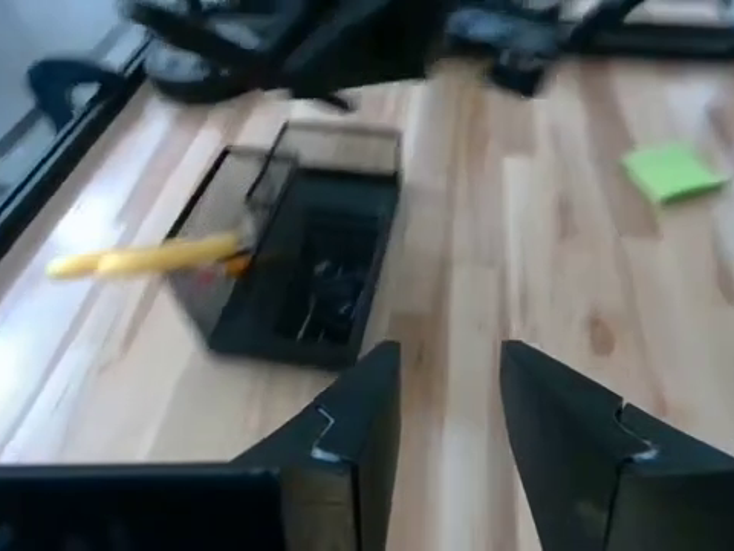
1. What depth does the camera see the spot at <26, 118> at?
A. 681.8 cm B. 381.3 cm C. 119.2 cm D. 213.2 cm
D.
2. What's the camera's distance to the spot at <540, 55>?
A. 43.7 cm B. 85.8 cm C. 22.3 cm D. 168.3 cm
C.
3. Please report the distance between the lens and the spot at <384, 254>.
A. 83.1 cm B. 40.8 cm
B.
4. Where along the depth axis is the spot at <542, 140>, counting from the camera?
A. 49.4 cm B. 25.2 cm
A.
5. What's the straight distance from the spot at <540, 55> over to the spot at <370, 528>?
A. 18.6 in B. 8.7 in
B.
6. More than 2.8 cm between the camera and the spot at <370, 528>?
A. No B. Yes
B.
